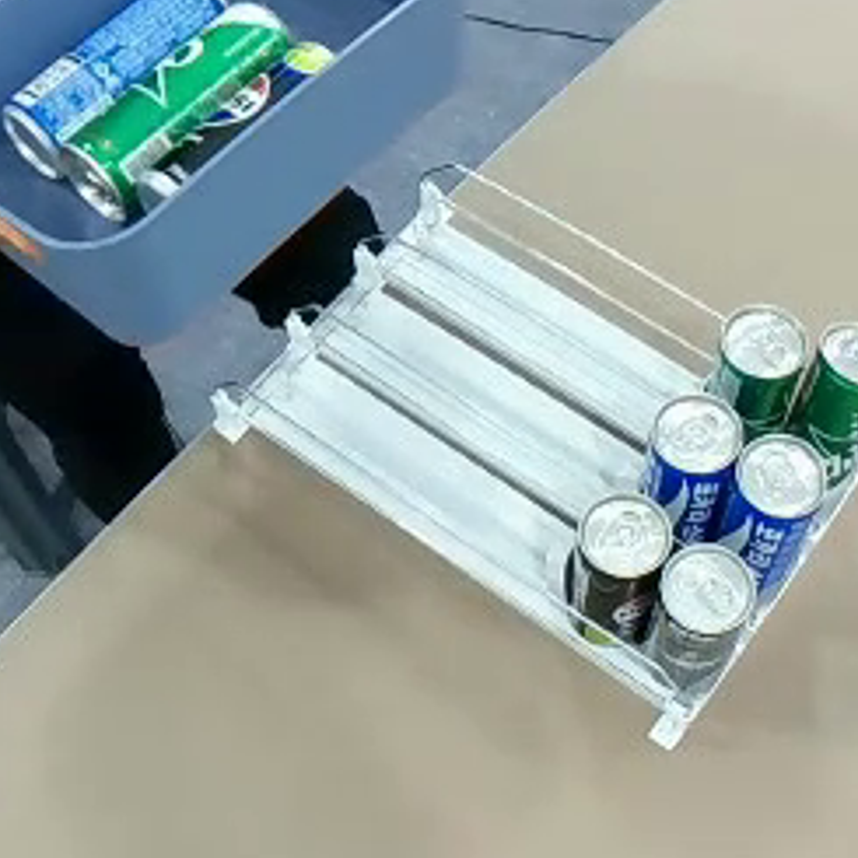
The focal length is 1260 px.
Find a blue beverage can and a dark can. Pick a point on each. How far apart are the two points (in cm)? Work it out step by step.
Blue beverage can: pixel (117, 57), depth ≈ 66.0 cm
Dark can: pixel (621, 548), depth ≈ 68.2 cm
Gap in the image plane ≈ 39.6 cm
Depth gap = 68.2 - 66.0 = 2.2 cm
Total distance = sqrt(gap in the image plane^2 + depth gap^2) = sqrt(39.6^2 + 2.2^2) = 39.7 cm
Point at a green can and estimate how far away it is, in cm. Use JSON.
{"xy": [110, 162], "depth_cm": 64.1}
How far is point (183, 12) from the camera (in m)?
0.677
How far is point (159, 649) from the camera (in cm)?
79.9
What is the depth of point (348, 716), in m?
0.777
